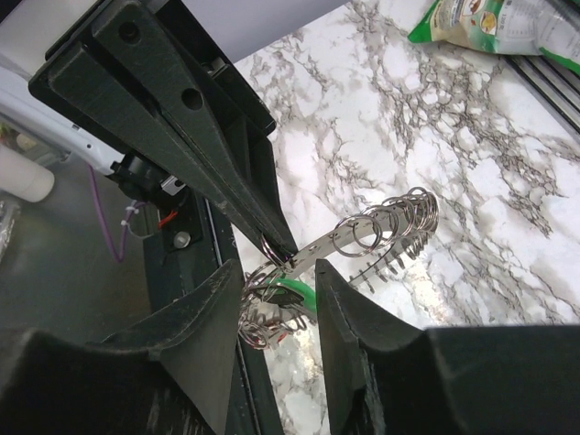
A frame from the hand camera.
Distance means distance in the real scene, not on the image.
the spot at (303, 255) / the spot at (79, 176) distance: 748 millimetres.
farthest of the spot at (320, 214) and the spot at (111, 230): The spot at (111, 230).
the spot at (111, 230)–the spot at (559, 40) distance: 728 millimetres.
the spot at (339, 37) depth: 662 millimetres.
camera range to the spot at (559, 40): 419 millimetres.
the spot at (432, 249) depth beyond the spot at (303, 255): 287 millimetres.
